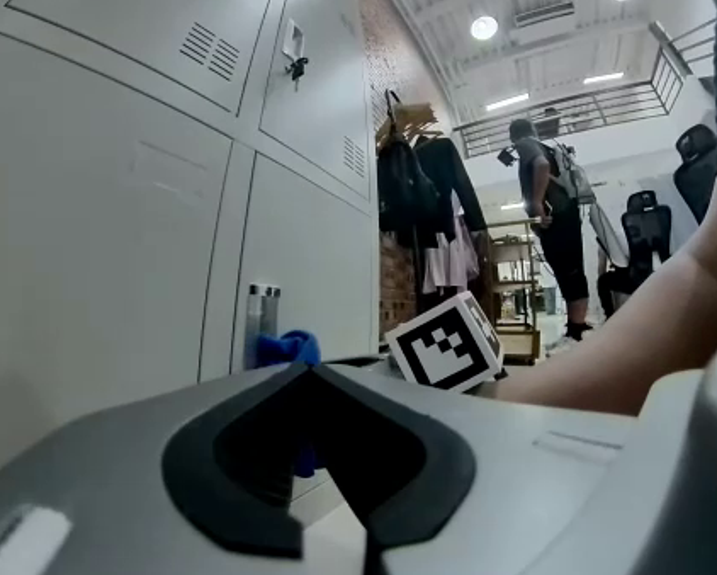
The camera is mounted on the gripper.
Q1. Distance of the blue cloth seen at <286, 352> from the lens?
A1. 242 mm

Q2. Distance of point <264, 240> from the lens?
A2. 253 mm

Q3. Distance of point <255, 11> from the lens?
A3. 221 mm

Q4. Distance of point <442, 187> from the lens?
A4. 1284 mm

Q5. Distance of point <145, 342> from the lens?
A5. 153 mm

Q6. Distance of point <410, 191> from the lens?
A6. 1015 mm

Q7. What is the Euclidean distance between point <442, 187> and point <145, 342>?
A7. 1401 mm

